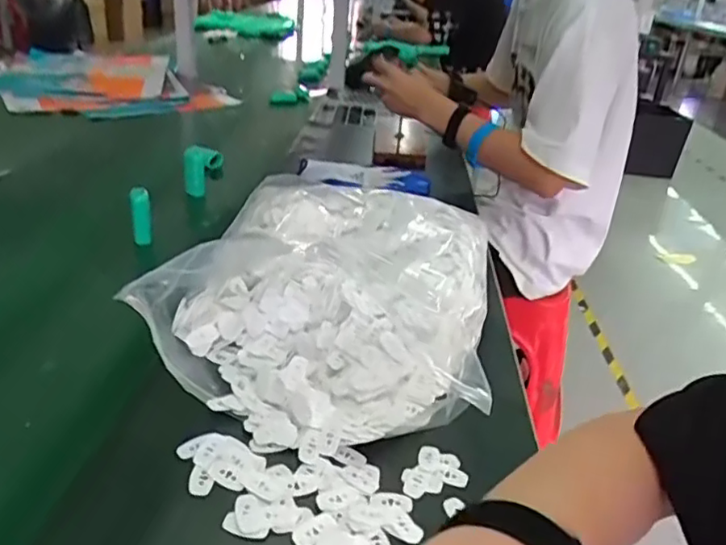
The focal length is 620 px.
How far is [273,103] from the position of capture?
1.610m

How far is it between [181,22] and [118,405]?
53.72 inches

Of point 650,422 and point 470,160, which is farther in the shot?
point 470,160

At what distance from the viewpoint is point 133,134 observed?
50.74 inches

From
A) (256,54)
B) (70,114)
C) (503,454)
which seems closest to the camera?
(503,454)

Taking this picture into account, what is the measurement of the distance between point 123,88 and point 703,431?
4.851 ft

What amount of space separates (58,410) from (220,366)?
0.135 meters

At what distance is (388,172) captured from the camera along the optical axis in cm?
104.0

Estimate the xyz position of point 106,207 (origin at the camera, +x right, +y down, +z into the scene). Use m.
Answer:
(-0.363, -0.092, 0.881)

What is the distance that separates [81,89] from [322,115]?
550 millimetres

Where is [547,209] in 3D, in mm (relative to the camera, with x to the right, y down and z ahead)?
(335, -115, 1134)

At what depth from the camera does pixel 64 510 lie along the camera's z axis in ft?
1.358

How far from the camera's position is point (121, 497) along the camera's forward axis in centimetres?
42.3

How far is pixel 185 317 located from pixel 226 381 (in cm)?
9.7

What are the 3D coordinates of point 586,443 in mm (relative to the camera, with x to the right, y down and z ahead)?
(120, 92, 336)

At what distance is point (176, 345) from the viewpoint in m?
0.560

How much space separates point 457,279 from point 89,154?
82.2cm

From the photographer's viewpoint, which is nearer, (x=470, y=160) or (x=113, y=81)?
(x=470, y=160)

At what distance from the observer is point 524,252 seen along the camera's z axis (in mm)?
1187

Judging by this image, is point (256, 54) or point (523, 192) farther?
point (256, 54)

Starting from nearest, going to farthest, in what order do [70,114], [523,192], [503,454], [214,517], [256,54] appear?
[214,517] → [503,454] → [523,192] → [70,114] → [256,54]

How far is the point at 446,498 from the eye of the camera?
463mm

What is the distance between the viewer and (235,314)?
0.605 meters
